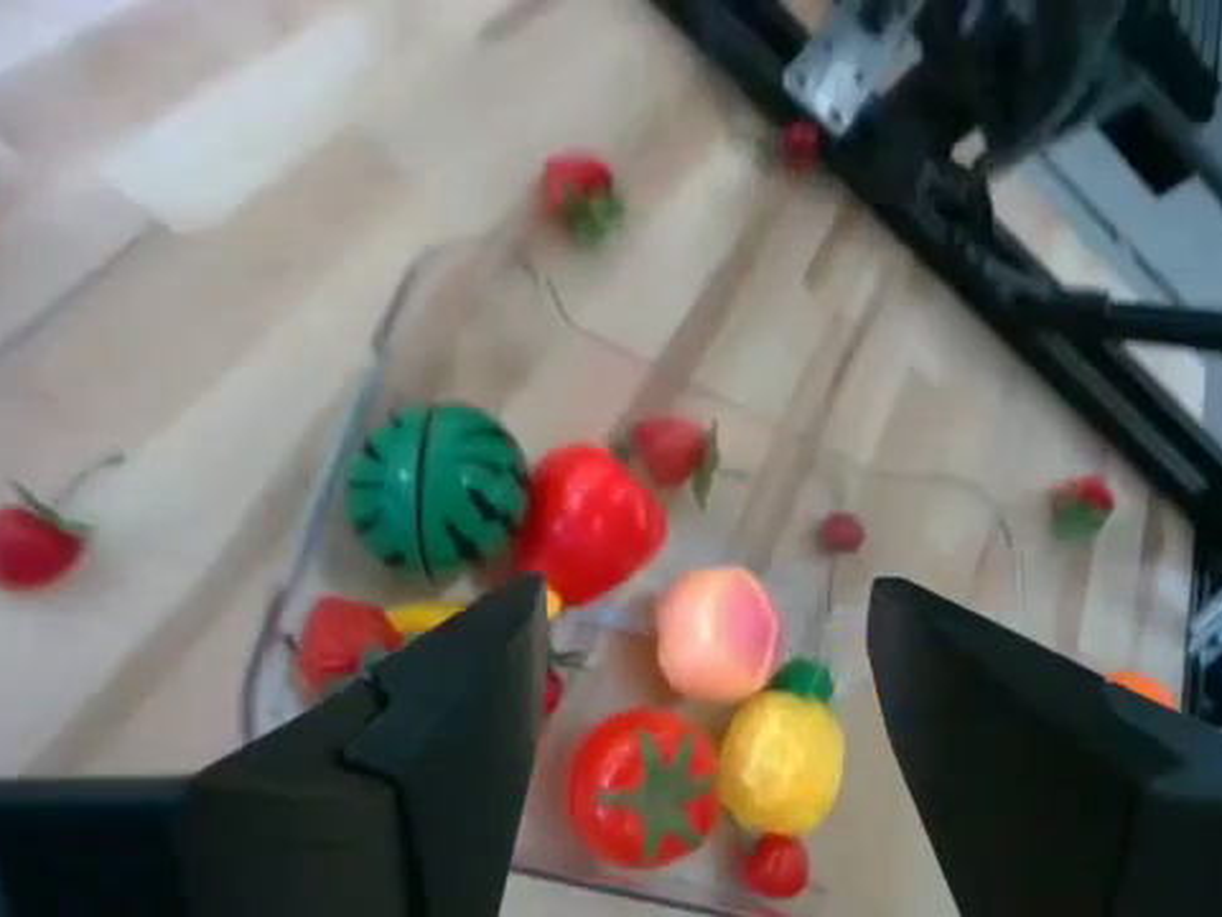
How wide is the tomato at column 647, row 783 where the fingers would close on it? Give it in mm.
51 mm
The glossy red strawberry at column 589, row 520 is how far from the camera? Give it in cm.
29 cm
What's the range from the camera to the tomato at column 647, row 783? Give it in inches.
11 in
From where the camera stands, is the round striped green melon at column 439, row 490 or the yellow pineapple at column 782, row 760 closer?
The round striped green melon
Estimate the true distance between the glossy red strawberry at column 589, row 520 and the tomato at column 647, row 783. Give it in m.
0.09 m
